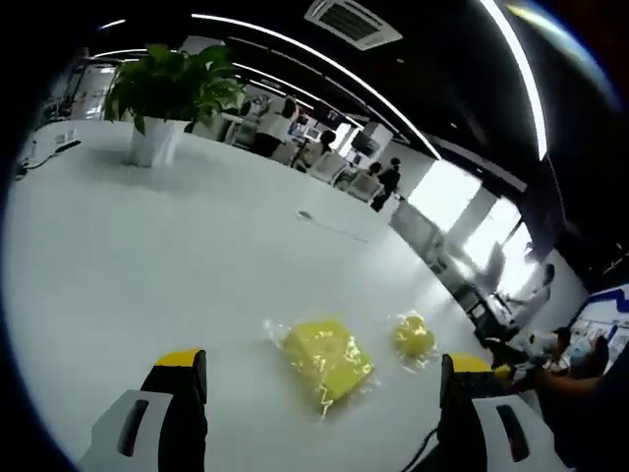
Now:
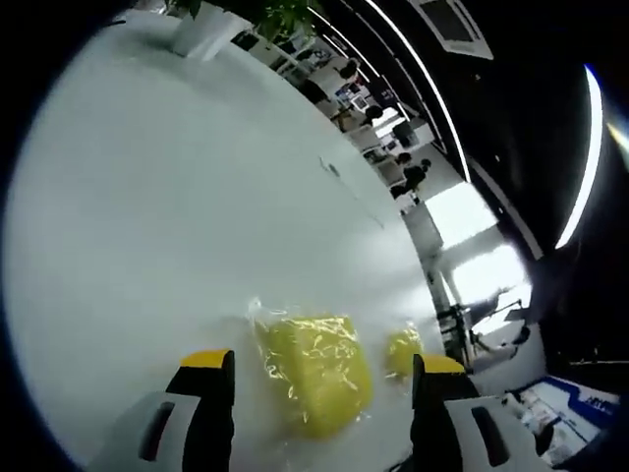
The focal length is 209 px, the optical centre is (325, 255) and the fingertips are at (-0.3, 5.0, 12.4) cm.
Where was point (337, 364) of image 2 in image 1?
[338, 349]
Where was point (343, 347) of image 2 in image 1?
[340, 338]
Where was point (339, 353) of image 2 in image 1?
[337, 342]
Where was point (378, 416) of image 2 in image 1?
[394, 384]
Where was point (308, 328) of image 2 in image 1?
[308, 330]
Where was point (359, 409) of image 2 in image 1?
[365, 378]
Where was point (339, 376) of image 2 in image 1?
[343, 356]
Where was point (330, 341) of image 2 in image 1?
[330, 334]
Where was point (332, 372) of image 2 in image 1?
[335, 355]
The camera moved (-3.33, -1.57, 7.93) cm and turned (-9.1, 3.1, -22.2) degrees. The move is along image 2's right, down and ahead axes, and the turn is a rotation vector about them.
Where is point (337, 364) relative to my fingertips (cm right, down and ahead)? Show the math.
Same point in image 1: (338, 349)
Lens distortion: small
With the camera's turn undone = (338, 349) rotated by (9.1, -3.1, 22.2) degrees = (298, 308)
Disparity in y = 308 - 364 = -56 px
Pixels from centre = 308 - 255 = 53 px
Depth = (focal length × move down - pixels from centre × move ahead) / disparity = (209 × (-1.57) - 53 × 7.93) / (-56) = (-328.13 - 420.29) / (-56) = -748.42 / (-56) = 13.4 cm
Right of the camera ≈ 0.9 cm
Down from the camera ≈ 7.7 cm
From the fingertips = (right, down, depth) - fingertips = (0.9, 7.7, 13.4) - (-0.3, 5.0, 12.4) = (1.2, 2.7, 1.0) cm
If I closed now, would that point be between the fingertips? no
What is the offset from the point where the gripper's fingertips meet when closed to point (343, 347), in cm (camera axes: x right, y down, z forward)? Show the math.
Same point in image 1: (340, 338)
Lens distortion: small
With the camera's turn undone = (340, 338) rotated by (9.1, -3.1, 22.2) degrees = (304, 300)
Disparity in y = 300 - 347 = -47 px
Pixels from centre = 300 - 255 = 45 px
Depth = (focal length × move down - pixels from centre × move ahead) / disparity = (209 × (-1.57) - 45 × 7.93) / (-47) = (-328.13 - 356.85) / (-47) = -684.98 / (-47) = 14.6 cm
Right of the camera ≈ 1.4 cm
Down from the camera ≈ 6.9 cm
From the fingertips = (right, down, depth) - fingertips = (1.4, 6.9, 14.6) - (-0.3, 5.0, 12.4) = (1.7, 1.9, 2.2) cm
If I closed now, would that point be between the fingertips? no
